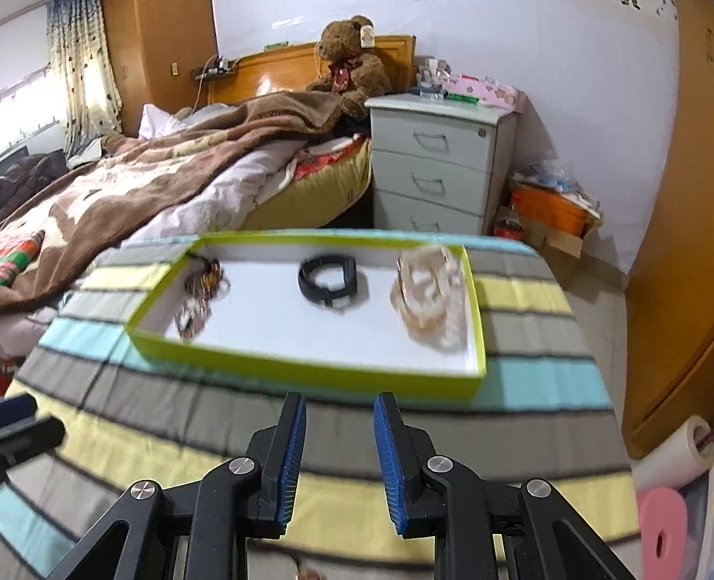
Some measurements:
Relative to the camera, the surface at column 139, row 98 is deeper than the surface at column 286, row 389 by 132.1cm.
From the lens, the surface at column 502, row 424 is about 18.7cm away.
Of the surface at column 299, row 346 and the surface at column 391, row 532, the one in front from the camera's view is the surface at column 391, row 532.
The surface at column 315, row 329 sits 25.5cm from the camera.
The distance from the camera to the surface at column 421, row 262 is 26.3cm.
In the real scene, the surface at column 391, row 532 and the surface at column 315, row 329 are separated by 15.9cm, point to point.
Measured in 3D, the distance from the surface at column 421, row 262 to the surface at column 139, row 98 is 230.0cm.
